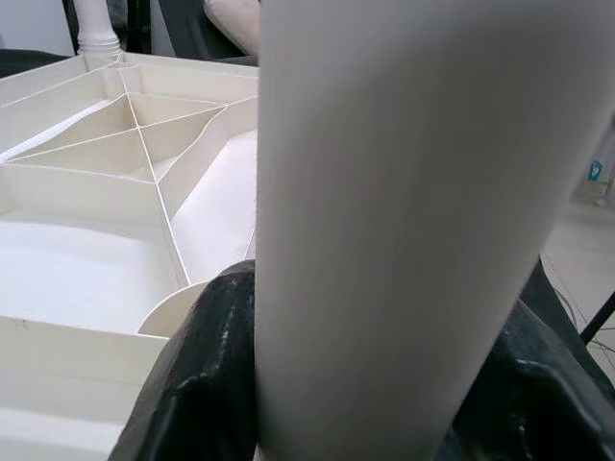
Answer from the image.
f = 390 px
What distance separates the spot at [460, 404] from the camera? Close to 6.2 cm.
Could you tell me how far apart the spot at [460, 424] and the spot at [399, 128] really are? Looks like 4.7 cm.
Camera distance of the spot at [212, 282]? It's about 7.4 cm away.
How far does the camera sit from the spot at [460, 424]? About 6.1 cm from the camera.
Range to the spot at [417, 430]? 6.0 cm from the camera.
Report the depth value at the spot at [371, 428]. The camera is 5.8 cm from the spot at [371, 428].
